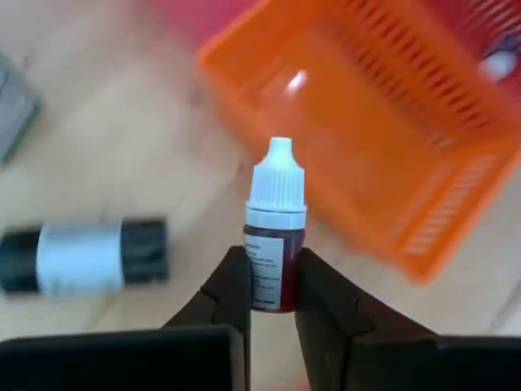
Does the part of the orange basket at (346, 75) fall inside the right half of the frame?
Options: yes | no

yes

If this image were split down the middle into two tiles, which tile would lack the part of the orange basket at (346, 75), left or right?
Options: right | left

left

